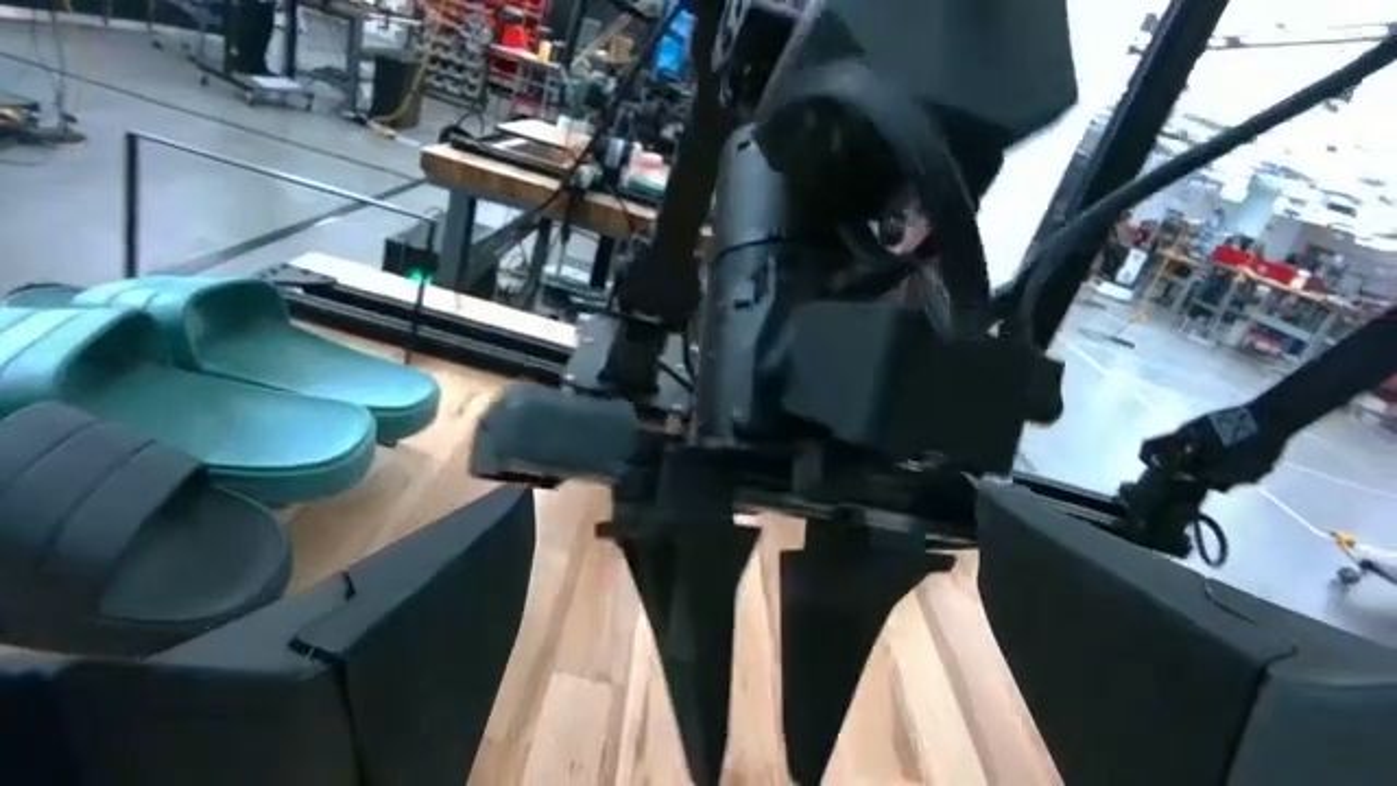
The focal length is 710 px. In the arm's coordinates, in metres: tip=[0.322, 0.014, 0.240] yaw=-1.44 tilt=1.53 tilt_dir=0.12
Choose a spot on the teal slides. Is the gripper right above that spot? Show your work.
Teal slides: at (199, 380)
Spot straight below the gripper: below the picture
Offset right in the picture ≈ -0.273 m
Offset up in the picture ≈ 0.291 m
Picture right, in the arm's axes = (cos(yaw), sin(yaw)) = (cos(-1.44), sin(-1.44)) = (0.130, -0.991)
Picture up, in the arm's axes = (-sin(yaw), cos(yaw)) = (0.991, 0.130)
Move = offset right × picture right + offset up × picture up = -0.273 × (0.130, -0.991) + 0.291 × (0.991, 0.130) = (0.253, 0.308) m
Target = tip + move = (0.322, 0.014) + (0.253, 0.308) = (0.575, 0.322) m
Length of the move = √(0.253² + 0.308²) = 0.399 m
Lined up (within 0.02 m)? 0.399 ≥ 0.02, so no
